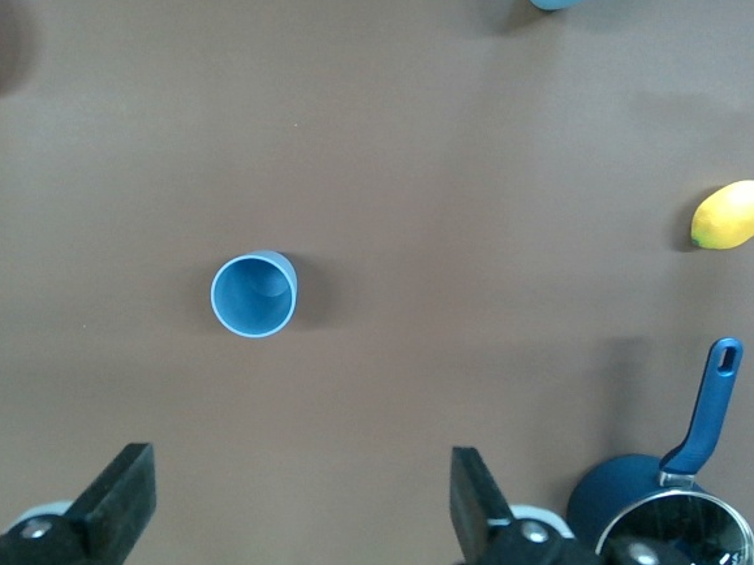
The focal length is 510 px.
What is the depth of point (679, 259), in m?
0.557
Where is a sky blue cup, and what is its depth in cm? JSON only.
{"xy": [254, 287], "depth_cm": 56.6}
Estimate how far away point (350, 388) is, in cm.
59.2
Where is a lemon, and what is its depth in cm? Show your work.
Location: (723, 218)
Opposite edges: (722, 188), (722, 249)
Apparent size = 249 - 188 = 61 px
Physical size: about 6.4 cm
Depth = focal length * physical size / apparent size = 510 * 6.4 / 61 = 53.5 cm
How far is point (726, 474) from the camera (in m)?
0.607
